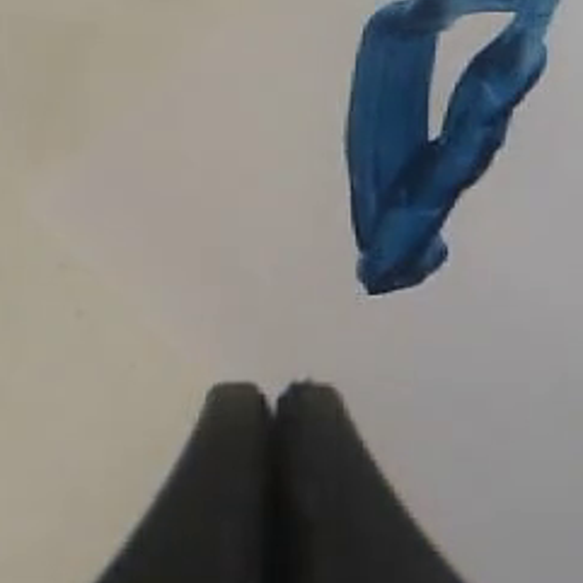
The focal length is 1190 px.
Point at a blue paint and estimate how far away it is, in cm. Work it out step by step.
Pixel: (412, 177)
Edge pixels: (348, 109), (502, 142)
Size in the image = √((502 - 348)² + (142 - 109)²) = 157 px
Real size ≈ 5.5 cm
Depth = focal length · real size / size in the image = 1190 · 5.5 / 157 = 41.7 cm
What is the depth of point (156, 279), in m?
0.39
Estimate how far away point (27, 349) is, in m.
0.39
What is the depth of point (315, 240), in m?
0.39
